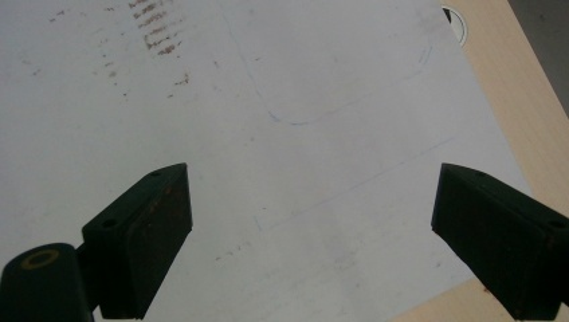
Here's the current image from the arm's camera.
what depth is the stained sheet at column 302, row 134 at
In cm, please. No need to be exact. 28 cm
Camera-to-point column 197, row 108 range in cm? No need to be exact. 27 cm
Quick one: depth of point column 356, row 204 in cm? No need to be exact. 27 cm
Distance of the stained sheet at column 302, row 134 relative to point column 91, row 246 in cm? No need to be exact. 23 cm
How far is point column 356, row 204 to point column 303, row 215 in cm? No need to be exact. 5 cm
